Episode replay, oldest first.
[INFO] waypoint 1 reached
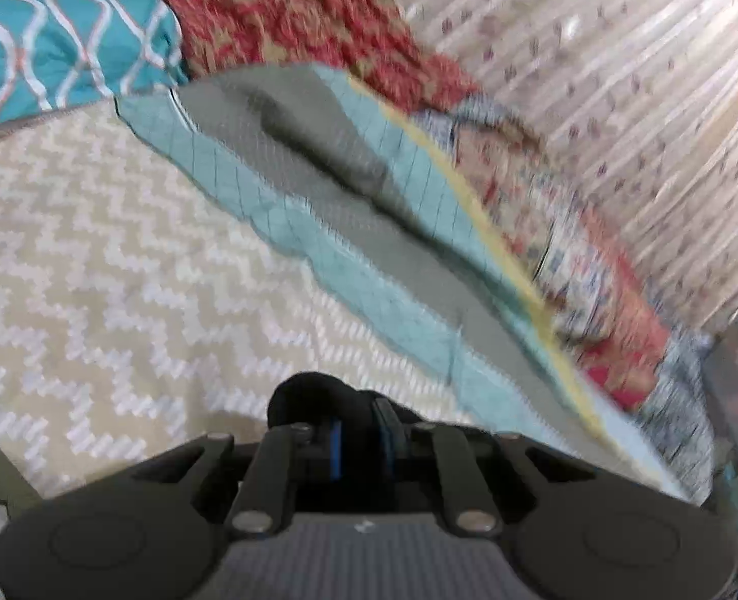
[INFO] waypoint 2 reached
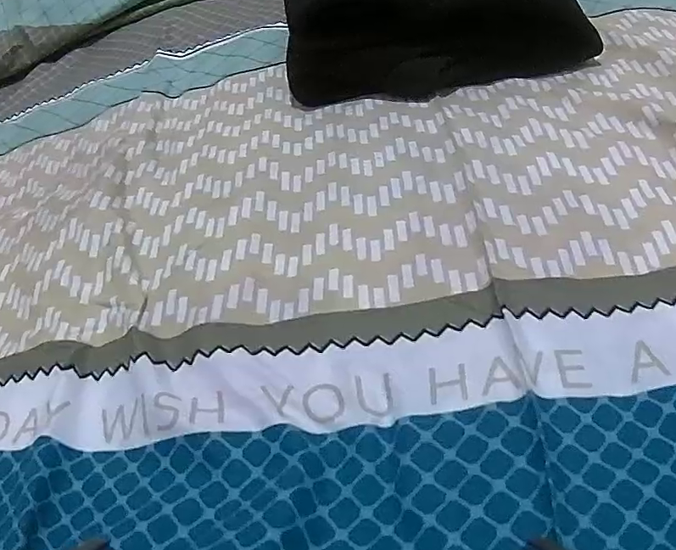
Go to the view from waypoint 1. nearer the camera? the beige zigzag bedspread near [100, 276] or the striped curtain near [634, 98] the beige zigzag bedspread
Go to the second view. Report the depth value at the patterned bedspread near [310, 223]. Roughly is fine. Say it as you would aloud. thirty-two centimetres
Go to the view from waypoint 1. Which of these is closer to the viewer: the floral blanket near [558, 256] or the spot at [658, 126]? the floral blanket near [558, 256]
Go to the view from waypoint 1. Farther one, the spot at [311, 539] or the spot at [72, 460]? the spot at [72, 460]
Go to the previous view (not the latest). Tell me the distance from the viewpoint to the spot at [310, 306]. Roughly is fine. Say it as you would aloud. twenty-nine centimetres
